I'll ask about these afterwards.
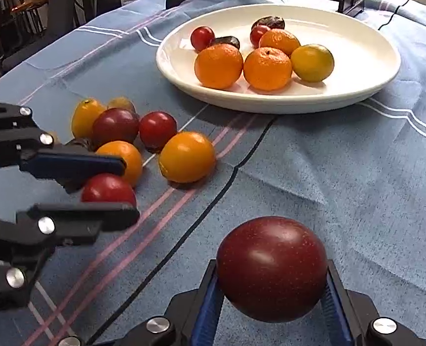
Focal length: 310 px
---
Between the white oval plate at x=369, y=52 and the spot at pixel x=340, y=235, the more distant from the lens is the white oval plate at x=369, y=52.
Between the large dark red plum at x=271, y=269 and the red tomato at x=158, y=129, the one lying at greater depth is the red tomato.
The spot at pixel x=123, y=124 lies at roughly 23.1 centimeters from the camera.
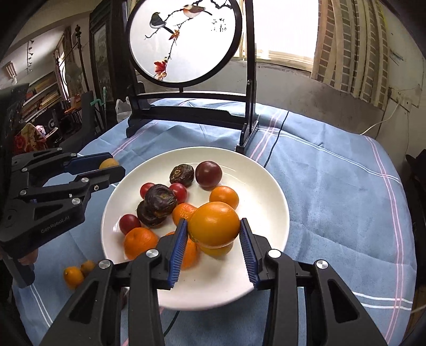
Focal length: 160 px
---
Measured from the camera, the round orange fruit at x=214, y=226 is 10.7 centimeters away.
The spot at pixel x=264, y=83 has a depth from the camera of 82.9 centimeters.
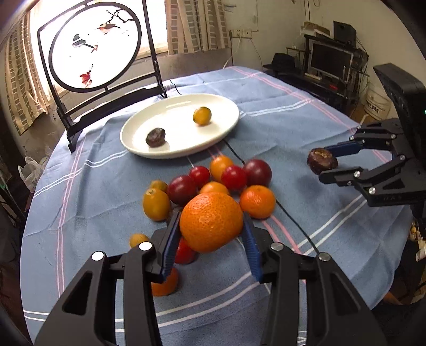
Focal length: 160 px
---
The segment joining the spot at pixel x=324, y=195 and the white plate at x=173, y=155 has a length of 23.8 centimeters.
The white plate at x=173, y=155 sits 25.2 centimeters from the camera.
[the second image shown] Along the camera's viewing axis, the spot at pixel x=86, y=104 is 132.5 centimeters out.
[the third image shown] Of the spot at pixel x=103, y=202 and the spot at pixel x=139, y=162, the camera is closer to the spot at pixel x=103, y=202.
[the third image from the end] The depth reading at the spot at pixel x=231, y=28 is 37.4 centimeters.
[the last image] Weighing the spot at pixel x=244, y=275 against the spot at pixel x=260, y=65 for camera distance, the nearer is the spot at pixel x=244, y=275.
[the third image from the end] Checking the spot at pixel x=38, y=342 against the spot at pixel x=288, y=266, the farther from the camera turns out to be the spot at pixel x=38, y=342.
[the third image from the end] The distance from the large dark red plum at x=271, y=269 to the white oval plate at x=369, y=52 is 30.6 centimeters.
